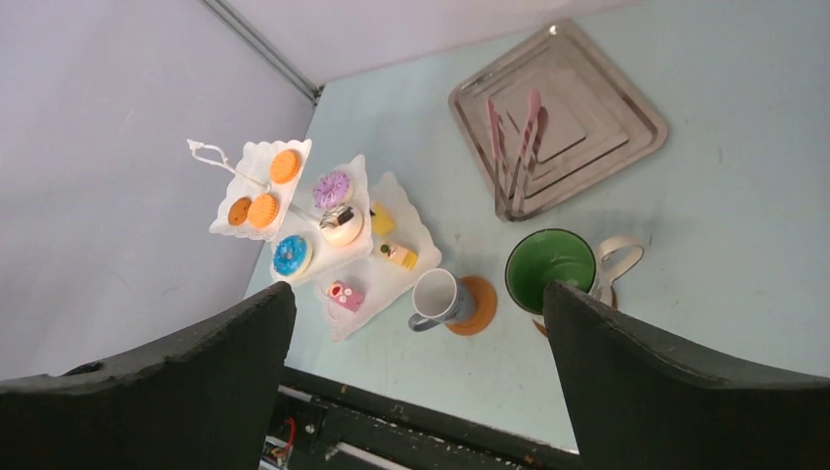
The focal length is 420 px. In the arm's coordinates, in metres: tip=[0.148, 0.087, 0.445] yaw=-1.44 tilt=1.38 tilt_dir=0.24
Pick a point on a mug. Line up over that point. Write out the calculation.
Mug: pixel (441, 298)
Going straight down, the gripper lands at: (615, 398)
Error right in the image: about -0.191 m
Error up in the image: about 0.138 m
Image right, in the arm's axes = (cos(yaw), sin(yaw)) = (cos(-1.44), sin(-1.44)) = (0.130, -0.991)
Image up, in the arm's axes = (-sin(yaw), cos(yaw)) = (0.991, 0.130)
Move = error right * image right + error up * image up = -0.191 * (0.130, -0.991) + 0.138 * (0.991, 0.130) = (0.112, 0.207) m
New position = tip + move = (0.148, 0.087) + (0.112, 0.207) = (0.260, 0.294) m
Length of the move = sqrt(0.112^2 + 0.207^2) = 0.235 m
Lined up before the move (within 0.02 m)? 0.235 >= 0.02, so no
